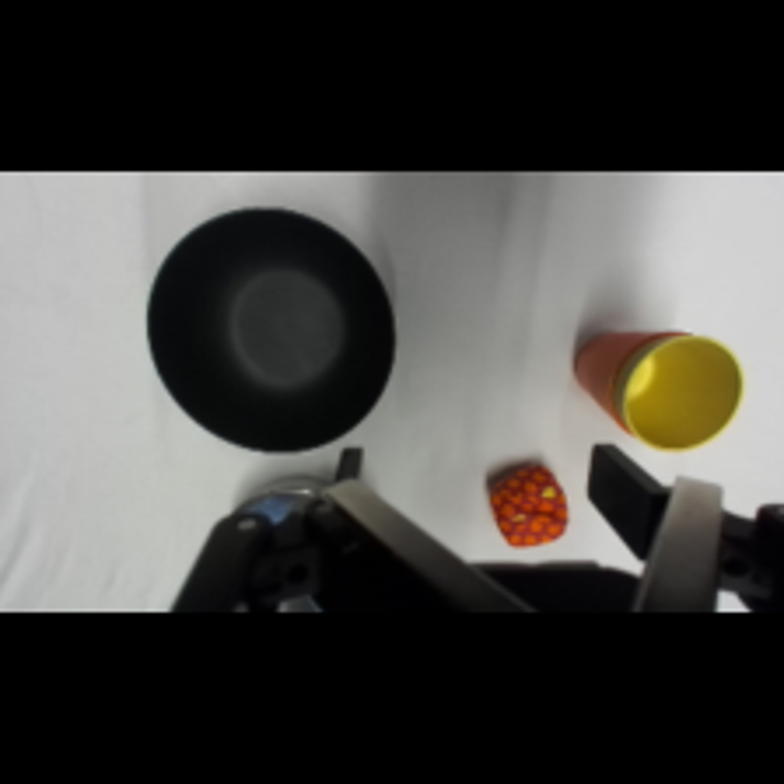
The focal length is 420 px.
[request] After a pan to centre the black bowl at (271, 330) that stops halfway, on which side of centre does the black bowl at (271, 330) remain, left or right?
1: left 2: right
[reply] 1
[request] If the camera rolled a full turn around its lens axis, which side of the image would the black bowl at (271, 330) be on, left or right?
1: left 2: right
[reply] 1
